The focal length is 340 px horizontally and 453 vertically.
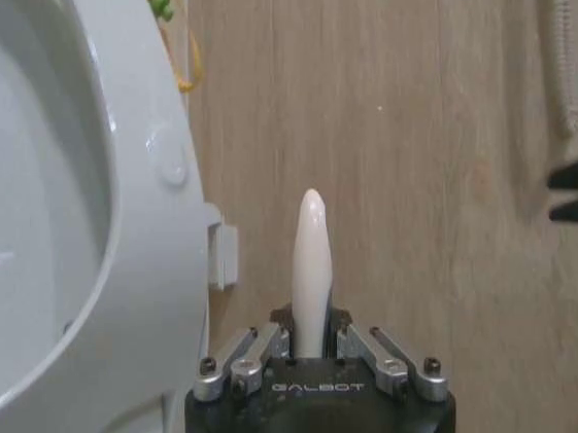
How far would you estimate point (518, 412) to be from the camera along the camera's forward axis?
45.0 cm

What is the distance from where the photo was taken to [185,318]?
29.3 cm

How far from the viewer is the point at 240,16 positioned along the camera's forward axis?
0.766 m

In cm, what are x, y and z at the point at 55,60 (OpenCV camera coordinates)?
(-20.8, -10.4, 29.8)

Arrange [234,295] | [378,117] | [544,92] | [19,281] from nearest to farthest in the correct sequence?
[19,281], [544,92], [378,117], [234,295]

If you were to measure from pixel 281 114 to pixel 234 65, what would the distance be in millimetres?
172

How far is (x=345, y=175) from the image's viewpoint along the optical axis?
607 millimetres

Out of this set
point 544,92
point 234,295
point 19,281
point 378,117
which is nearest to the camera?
point 19,281

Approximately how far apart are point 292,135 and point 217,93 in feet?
0.777

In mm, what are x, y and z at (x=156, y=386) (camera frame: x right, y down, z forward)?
(-111, 105, 278)

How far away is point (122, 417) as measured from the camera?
0.872ft

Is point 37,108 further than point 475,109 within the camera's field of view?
No

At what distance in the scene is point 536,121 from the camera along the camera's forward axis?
1.463ft

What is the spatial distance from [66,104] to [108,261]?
5.38 inches

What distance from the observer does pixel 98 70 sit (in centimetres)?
26.4

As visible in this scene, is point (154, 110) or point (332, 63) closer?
point (154, 110)

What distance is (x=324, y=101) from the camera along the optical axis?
0.636m

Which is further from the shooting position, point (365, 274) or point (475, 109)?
point (365, 274)

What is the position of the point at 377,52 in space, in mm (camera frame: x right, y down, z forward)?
(153, -215, 578)

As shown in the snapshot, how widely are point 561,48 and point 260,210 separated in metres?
0.532

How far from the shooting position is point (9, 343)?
251 millimetres

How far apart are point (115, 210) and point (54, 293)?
0.290 feet

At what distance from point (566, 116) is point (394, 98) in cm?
23.5
